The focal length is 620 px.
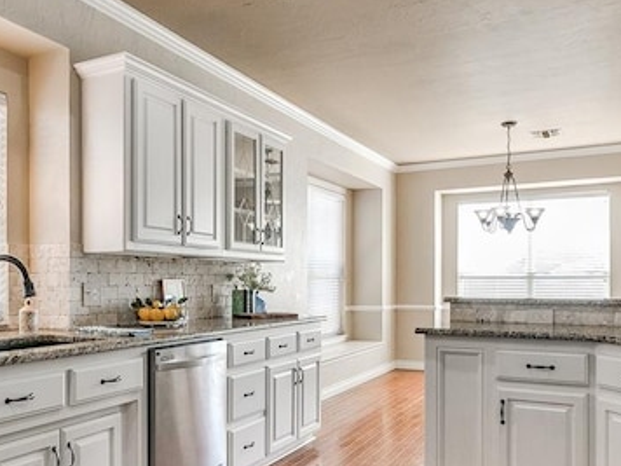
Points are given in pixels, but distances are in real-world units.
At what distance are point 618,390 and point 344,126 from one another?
4117mm

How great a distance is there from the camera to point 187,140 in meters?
3.55

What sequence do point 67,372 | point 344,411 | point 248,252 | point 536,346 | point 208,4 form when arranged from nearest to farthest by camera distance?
point 67,372 → point 536,346 → point 208,4 → point 248,252 → point 344,411

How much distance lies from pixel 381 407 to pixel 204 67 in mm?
3291

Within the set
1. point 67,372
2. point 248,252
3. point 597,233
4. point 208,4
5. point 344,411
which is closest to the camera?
point 67,372

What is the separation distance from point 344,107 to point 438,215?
2.99 m

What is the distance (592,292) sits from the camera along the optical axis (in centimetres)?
731

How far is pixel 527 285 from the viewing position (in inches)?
301

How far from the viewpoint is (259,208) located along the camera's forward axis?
4281 millimetres

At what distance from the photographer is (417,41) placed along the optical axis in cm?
406

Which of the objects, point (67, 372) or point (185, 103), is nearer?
point (67, 372)

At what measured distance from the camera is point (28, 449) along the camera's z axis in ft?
6.92

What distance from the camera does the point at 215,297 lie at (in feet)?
14.3

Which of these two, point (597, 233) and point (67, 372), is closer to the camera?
point (67, 372)

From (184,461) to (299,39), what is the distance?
2.62 metres

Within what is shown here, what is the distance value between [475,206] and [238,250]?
15.7ft

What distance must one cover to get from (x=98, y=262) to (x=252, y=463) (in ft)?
4.73

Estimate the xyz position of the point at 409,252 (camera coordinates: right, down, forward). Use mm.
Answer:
(1274, 264, 8063)

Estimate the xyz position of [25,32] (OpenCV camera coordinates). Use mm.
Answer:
(-1342, -935, 2965)

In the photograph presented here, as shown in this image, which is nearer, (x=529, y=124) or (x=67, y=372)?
(x=67, y=372)

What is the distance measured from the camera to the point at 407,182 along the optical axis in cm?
812

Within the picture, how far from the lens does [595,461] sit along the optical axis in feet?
8.64

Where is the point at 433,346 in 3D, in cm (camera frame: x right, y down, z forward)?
(61, 57, 304)
